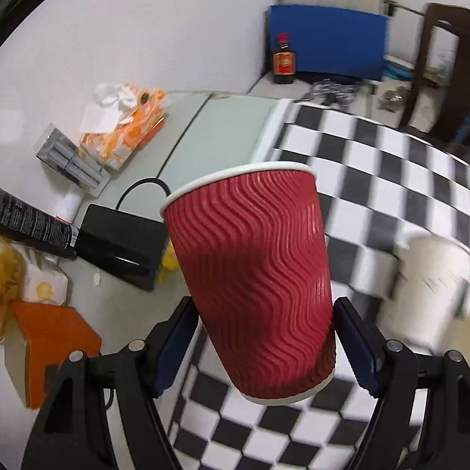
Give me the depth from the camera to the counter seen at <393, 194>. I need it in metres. Its depth is about 0.222 metres.
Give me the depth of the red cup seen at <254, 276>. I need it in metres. Its depth is about 0.078 metres.
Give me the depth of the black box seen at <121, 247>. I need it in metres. Its depth is about 0.217 metres.
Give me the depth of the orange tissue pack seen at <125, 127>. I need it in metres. Its depth is about 0.238 metres.
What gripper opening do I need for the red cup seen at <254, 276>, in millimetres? Probably around 59 millimetres.
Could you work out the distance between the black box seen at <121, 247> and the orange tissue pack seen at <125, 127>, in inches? Around 6.3 inches.
